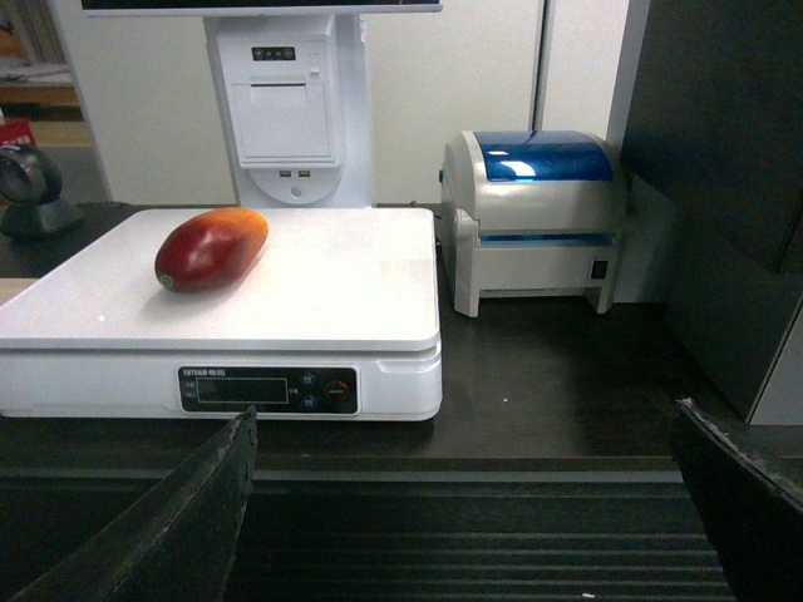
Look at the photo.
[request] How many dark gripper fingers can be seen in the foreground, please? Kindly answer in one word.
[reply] Two
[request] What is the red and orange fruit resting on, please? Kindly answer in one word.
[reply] Scale
[request] is the mango seen at x=210, y=250 on the gripper's right side
Reply YES or NO.
[reply] NO
[request] how far away is the mango seen at x=210, y=250 from the camera in this shot
[reply] 390mm
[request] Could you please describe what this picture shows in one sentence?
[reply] A red and orange fruit rests on a white electronic scale, with a pale machine with a blue lid to its right and dark gripper fingers in the foreground.
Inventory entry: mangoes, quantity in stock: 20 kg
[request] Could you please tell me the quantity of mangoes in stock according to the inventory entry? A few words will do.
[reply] 20 kg
